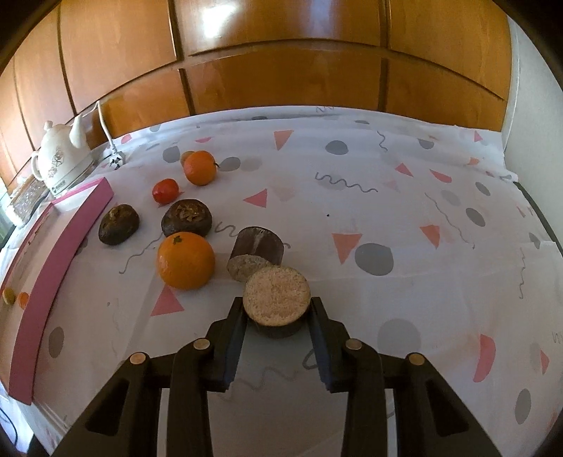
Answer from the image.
From this vantage point, how far off is the surface at (319, 334), in centimeters? Answer: 8.9 cm
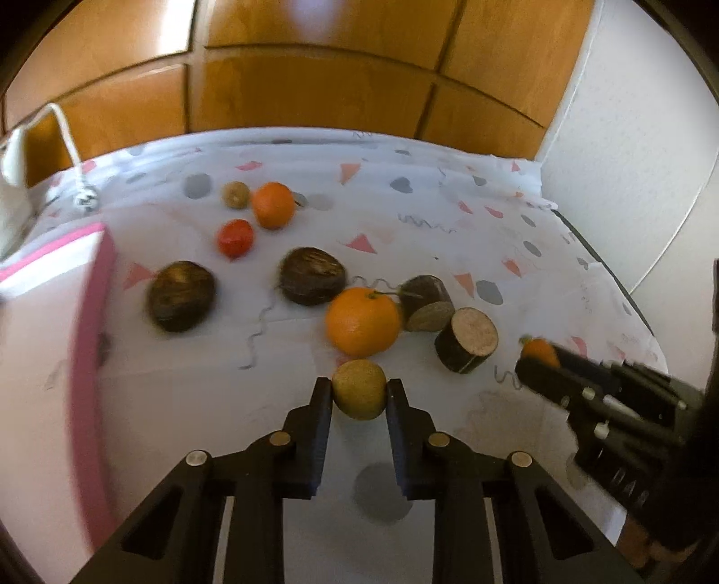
From this vantage point, how far off is the surface at (326, 171), in centimeters? Answer: 26.4 cm
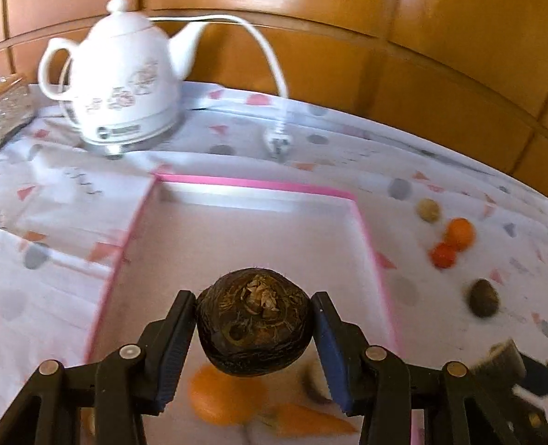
From this vantage point, how far off is the surface at (199, 244), in centimeters? Answer: 22.7 cm
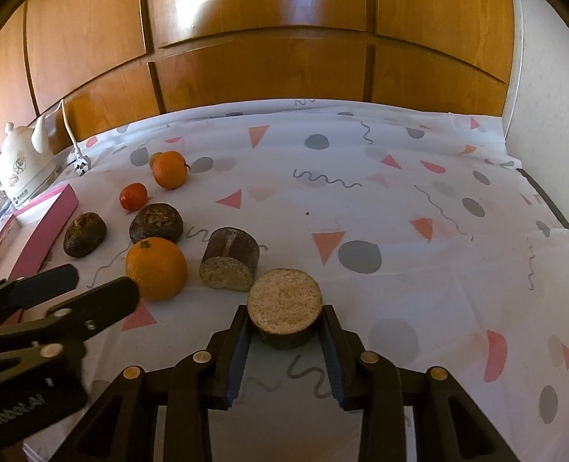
From this vantage point, how far off is the surface at (406, 387), in centimeters? Answer: 6.1 cm
